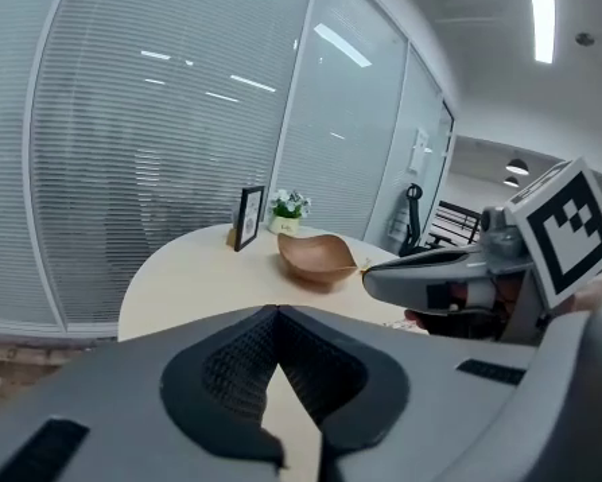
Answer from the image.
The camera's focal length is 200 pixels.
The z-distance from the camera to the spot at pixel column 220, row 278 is forty-seven centimetres.
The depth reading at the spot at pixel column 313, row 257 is sixty-six centimetres.
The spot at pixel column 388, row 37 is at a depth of one hundred five centimetres.
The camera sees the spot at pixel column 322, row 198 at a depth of one hundred twenty-eight centimetres.
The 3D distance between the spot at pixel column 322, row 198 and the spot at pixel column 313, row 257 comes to seventy-one centimetres.
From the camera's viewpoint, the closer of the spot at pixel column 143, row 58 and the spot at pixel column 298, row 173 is the spot at pixel column 143, row 58.
